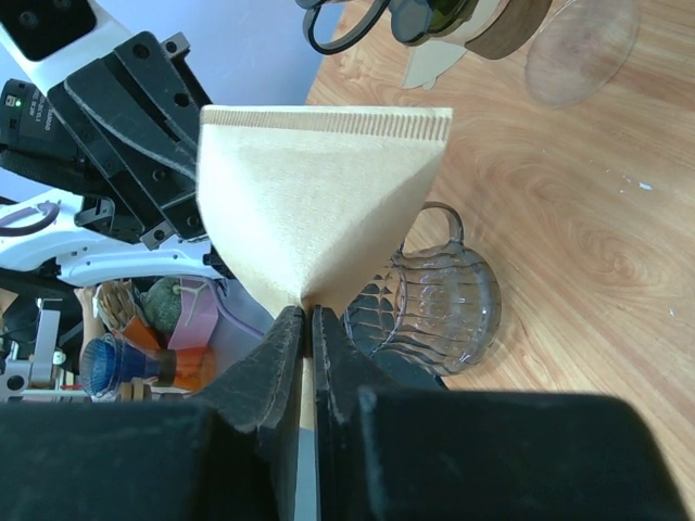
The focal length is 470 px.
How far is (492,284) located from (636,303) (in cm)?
9.4

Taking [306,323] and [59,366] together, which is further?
[59,366]

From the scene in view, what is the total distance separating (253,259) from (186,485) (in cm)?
12.9

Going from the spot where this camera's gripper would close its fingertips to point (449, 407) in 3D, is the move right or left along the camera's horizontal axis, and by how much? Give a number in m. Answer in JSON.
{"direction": "right", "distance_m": 0.026}

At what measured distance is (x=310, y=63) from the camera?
738 mm

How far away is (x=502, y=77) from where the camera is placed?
1.343 ft

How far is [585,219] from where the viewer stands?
1.084ft

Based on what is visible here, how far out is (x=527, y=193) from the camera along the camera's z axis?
37.2 centimetres

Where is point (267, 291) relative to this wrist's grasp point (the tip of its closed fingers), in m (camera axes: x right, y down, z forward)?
(-0.008, -0.007, 0.004)

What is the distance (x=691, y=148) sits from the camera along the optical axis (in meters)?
0.285

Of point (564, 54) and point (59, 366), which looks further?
point (59, 366)

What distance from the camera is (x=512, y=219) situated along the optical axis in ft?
1.246

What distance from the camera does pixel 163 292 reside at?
2.921 ft

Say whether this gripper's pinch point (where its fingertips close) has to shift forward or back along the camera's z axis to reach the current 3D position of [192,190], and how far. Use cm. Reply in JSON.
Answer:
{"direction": "forward", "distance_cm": 8.6}

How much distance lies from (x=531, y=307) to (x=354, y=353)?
0.941 feet

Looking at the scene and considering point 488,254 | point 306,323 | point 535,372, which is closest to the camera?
point 306,323

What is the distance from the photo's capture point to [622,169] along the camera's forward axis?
31.6 cm

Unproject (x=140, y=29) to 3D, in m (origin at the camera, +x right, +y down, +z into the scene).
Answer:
(-0.289, -0.323, 0.623)

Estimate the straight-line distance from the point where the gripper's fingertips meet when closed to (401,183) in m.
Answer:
0.057

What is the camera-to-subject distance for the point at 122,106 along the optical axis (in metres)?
0.210

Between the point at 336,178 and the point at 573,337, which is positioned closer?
the point at 336,178

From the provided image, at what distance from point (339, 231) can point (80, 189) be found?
0.244 m

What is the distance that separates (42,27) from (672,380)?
0.379 m

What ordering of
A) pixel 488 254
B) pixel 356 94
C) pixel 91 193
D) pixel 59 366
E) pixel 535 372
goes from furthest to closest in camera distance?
pixel 59 366
pixel 356 94
pixel 488 254
pixel 535 372
pixel 91 193

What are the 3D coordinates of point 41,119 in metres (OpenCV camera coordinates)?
(-0.189, -0.087, 0.271)

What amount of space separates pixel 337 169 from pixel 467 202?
28.6 cm

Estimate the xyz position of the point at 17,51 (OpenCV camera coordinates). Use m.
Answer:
(-0.157, -0.100, 0.207)
